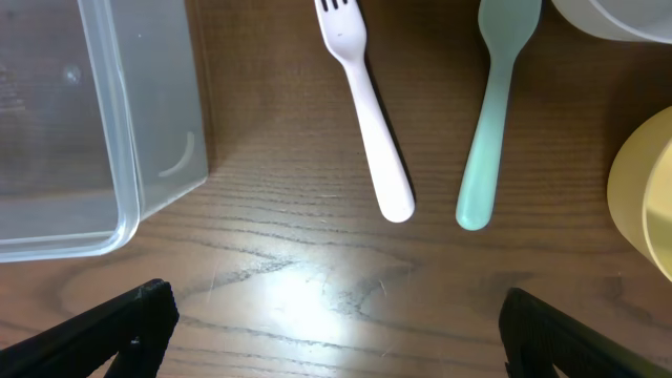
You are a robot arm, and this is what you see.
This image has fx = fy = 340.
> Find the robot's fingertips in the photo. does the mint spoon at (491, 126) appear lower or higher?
In the photo, the mint spoon at (491, 126) appears higher than the robot's fingertips.
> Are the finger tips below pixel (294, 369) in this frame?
Nope.
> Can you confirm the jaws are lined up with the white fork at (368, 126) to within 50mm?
yep
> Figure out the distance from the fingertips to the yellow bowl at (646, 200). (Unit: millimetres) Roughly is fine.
I'd put it at 178mm.
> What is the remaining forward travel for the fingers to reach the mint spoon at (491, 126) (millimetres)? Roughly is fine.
That'd be 131mm.
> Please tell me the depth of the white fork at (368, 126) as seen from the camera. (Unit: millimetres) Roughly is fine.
Somewhere near 212mm.
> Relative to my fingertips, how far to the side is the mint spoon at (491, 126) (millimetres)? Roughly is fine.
Approximately 95mm to the right.
